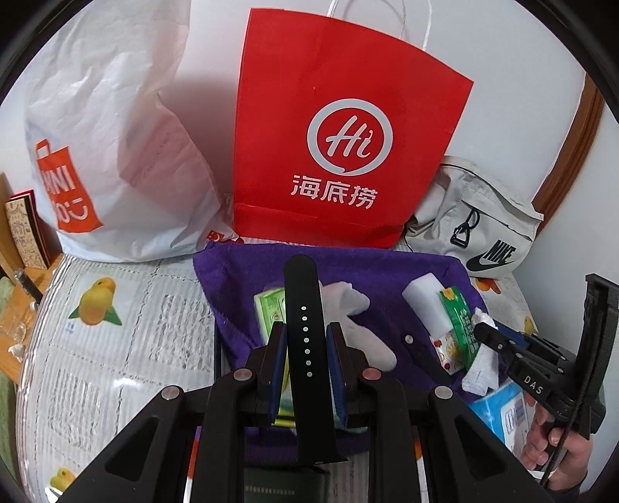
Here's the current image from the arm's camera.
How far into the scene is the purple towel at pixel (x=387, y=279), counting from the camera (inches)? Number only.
11.8
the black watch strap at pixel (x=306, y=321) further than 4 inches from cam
yep
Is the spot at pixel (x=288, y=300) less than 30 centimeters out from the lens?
yep
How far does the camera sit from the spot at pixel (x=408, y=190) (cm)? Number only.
25.1
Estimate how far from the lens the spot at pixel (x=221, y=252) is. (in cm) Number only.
23.2
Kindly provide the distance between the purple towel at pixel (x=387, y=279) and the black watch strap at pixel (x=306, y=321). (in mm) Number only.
206
